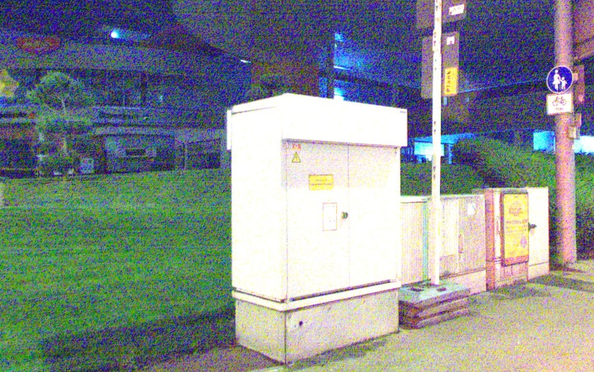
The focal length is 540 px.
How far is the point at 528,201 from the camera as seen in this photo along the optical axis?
22.2 feet

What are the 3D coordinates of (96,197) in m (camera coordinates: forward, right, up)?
(9.89, -3.53, -0.18)

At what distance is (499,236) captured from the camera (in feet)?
21.0

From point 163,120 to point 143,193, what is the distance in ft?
137

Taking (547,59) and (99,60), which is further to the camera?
(99,60)

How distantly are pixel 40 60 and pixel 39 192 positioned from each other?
43561 mm

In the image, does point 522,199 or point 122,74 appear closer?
point 522,199

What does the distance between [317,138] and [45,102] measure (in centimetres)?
1101

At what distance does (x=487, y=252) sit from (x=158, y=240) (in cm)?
407

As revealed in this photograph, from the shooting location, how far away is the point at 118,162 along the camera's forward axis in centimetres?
6747

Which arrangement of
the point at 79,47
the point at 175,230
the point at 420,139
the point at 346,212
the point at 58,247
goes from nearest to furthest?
the point at 346,212, the point at 58,247, the point at 175,230, the point at 79,47, the point at 420,139

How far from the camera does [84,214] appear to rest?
752 cm

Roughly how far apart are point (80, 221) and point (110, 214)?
0.72 m

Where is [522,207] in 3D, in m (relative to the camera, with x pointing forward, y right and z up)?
(6.68, 2.91, -0.27)

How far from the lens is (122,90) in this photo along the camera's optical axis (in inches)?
1961

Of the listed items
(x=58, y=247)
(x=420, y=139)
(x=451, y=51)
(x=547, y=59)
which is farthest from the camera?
(x=420, y=139)

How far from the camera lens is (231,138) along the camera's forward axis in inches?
175

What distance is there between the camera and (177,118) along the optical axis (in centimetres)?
5159

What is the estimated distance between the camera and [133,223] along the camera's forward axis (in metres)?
7.51

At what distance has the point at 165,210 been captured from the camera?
348 inches

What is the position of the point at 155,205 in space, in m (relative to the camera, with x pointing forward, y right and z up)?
(9.22, -2.35, -0.31)

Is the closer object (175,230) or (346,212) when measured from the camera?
(346,212)

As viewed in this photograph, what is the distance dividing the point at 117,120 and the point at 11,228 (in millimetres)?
45702
